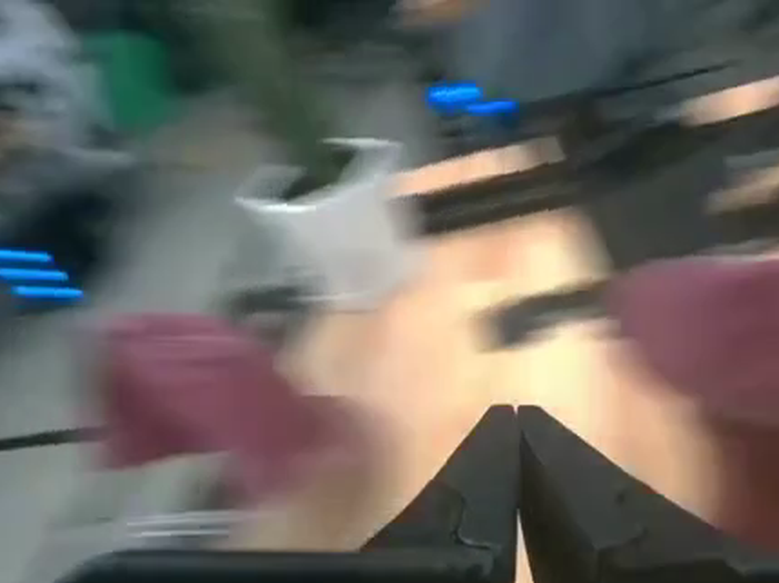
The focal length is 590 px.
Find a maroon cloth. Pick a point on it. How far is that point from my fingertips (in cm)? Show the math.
Where the fingertips would meet: at (519, 435), depth ≈ 11.0 cm
Maroon cloth: at (200, 396), depth ≈ 35.6 cm
Ahead = object depth − fingertip depth = 35.6 − 11.0 = 24.6 cm
Right of the fingertips ≈ -17.1 cm
Down from the fingertips ≈ 2.0 cm
Distance = √(ahead² + right² + down²) = √(24.6² + (-17.1)² + 2.0²) = 30.0 cm
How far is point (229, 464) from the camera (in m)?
0.35
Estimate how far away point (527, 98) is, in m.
0.22
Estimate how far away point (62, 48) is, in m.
3.45
